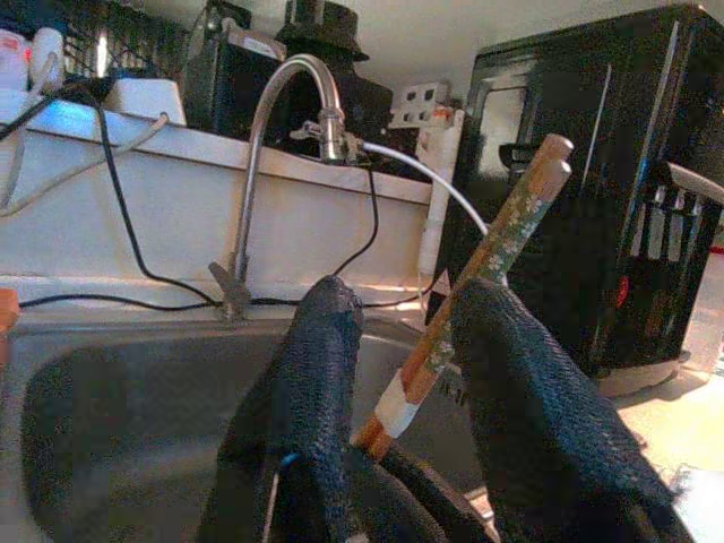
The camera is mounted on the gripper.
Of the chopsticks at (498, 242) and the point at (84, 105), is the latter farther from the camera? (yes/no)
Yes.
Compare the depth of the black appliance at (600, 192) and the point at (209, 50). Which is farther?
The point at (209, 50) is the more distant one.
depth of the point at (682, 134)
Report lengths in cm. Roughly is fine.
53 cm or so.
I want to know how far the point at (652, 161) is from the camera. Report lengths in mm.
About 509 mm from the camera.
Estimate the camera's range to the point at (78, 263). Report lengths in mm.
Roughly 537 mm from the viewpoint.
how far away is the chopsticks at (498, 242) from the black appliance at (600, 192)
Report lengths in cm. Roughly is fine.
Estimated: 48 cm.
